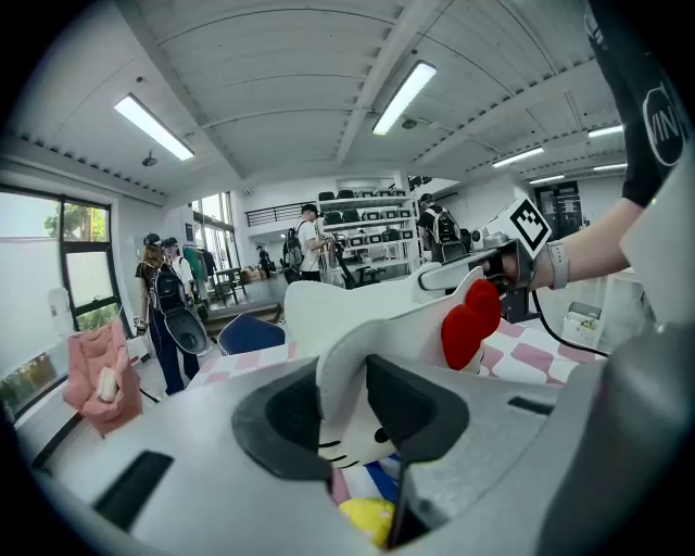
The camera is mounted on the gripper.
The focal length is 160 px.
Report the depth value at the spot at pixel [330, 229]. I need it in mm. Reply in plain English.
The distance between the lens and the spot at pixel [330, 229] is 2845 mm.
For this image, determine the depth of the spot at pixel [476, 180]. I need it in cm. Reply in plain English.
The distance between the lens and the spot at pixel [476, 180] is 419.4 cm.
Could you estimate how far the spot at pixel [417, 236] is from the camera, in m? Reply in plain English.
In this image, the depth of the spot at pixel [417, 236] is roughly 3.478 m.
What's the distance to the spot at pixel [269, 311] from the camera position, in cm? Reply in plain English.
The spot at pixel [269, 311] is at a depth of 289.1 cm.
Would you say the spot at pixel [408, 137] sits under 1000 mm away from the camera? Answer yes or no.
no
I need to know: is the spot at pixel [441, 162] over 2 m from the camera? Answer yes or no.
yes
